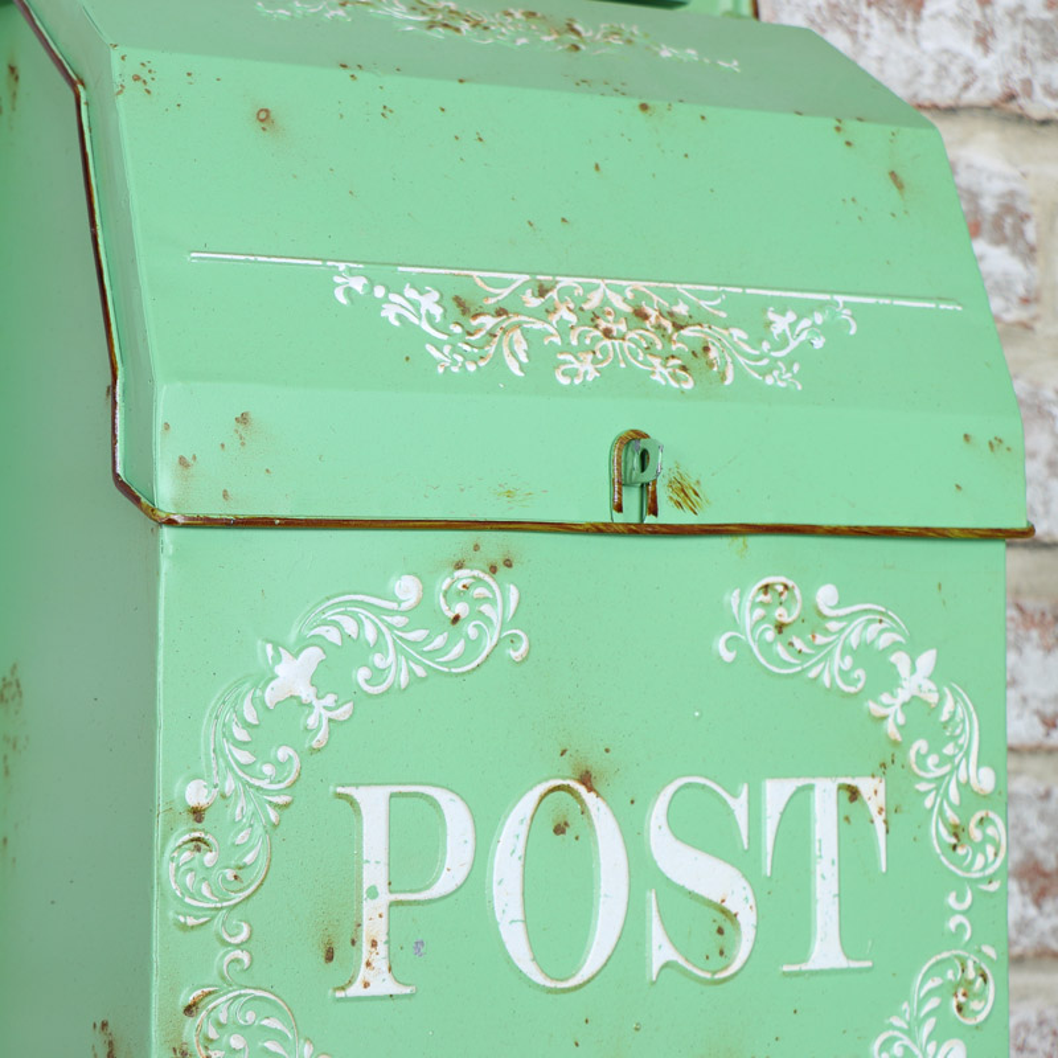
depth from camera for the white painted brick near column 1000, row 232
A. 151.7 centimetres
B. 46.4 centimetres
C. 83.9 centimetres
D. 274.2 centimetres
C
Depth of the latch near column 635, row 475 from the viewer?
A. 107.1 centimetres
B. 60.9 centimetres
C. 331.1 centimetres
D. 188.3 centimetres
B
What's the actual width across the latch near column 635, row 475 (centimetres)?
1.3 centimetres
